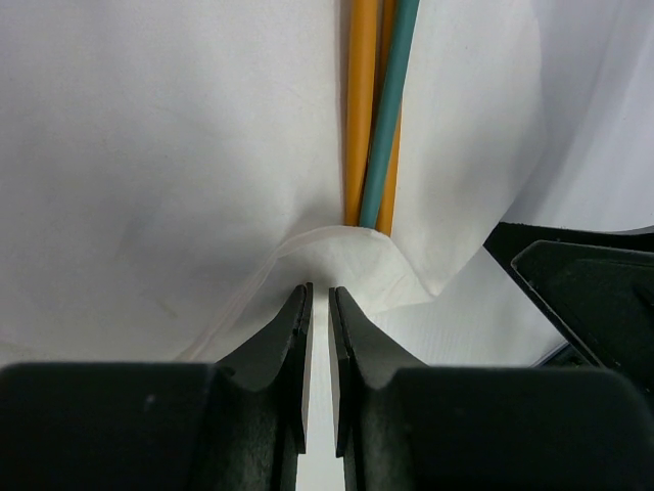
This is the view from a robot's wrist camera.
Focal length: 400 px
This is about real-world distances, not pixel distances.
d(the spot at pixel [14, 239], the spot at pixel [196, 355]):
2.6 in
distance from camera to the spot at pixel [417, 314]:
8.4 in
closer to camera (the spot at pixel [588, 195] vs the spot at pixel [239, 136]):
the spot at pixel [239, 136]
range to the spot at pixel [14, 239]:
3.6 in
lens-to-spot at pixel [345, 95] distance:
5.1 in
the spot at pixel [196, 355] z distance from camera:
5.4 in
